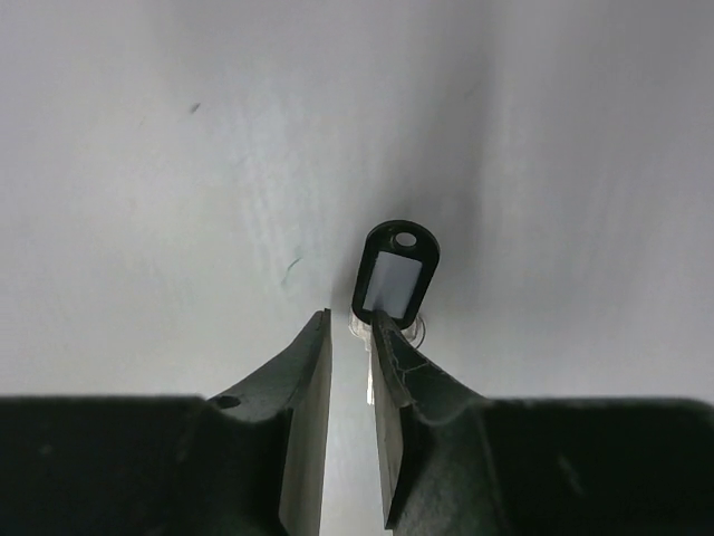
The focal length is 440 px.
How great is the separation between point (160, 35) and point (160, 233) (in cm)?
6.4

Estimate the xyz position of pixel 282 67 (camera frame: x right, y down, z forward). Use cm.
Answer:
(-2.1, -5.7, 12.2)

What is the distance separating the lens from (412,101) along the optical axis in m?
0.121

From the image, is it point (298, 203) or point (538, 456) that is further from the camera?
point (298, 203)

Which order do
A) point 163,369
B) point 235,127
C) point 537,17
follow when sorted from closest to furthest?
point 537,17
point 235,127
point 163,369

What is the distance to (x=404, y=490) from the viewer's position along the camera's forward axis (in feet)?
0.206

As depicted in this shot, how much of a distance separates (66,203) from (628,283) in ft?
0.631

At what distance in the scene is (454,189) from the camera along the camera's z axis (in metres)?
0.131

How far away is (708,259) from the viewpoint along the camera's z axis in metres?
0.131

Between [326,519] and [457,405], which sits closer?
[457,405]

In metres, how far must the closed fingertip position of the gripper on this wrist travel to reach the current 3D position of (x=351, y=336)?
0.016

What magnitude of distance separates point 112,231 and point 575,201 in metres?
0.156

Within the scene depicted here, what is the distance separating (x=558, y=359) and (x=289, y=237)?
104mm

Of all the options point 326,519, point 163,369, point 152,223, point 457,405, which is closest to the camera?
point 457,405

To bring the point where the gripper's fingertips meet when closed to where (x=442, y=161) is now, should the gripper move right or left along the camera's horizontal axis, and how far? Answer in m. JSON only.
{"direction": "right", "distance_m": 0.027}

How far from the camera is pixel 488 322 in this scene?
15.2 cm

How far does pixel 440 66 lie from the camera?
0.116 metres

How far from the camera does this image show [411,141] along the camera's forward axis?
0.416 feet

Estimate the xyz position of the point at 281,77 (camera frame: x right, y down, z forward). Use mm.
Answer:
(-21, -54, 123)

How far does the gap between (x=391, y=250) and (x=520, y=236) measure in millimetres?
41

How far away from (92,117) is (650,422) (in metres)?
0.160

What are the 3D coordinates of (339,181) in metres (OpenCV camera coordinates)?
(-0.005, -0.027, 0.135)

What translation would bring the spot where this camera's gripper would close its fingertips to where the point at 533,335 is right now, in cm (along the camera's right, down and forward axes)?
(6.4, 0.6, 0.2)

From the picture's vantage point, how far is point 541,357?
0.512 ft

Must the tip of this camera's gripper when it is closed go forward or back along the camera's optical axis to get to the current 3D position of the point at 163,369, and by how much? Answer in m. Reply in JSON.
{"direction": "forward", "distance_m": 0.036}

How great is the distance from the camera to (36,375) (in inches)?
7.85

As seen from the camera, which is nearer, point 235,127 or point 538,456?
point 538,456
